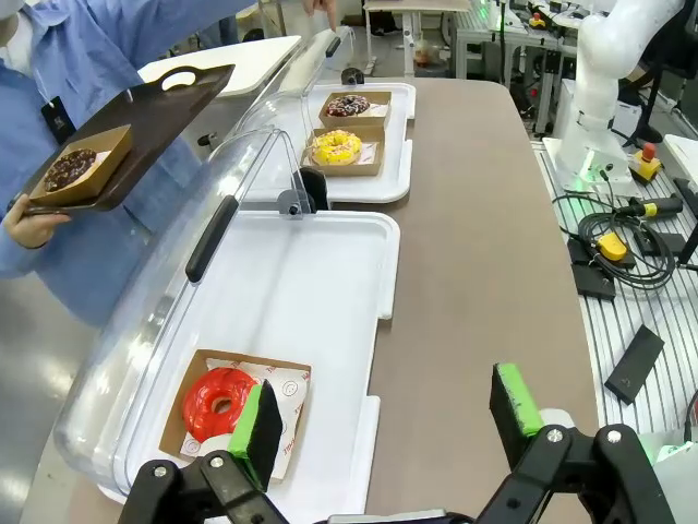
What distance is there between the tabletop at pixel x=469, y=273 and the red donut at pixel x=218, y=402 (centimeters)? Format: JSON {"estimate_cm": 36.8}
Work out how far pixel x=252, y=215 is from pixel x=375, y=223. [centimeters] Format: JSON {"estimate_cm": 19.3}
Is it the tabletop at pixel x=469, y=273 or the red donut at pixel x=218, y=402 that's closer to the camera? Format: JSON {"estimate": "red donut"}
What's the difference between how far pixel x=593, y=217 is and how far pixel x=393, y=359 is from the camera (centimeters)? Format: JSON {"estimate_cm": 36.8}
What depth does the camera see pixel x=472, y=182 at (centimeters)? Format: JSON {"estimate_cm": 68.6}
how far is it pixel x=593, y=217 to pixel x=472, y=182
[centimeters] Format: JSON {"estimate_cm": 38.9}
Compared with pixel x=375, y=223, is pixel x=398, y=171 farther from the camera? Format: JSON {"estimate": true}
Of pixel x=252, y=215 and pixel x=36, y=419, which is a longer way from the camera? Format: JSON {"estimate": "pixel x=36, y=419"}
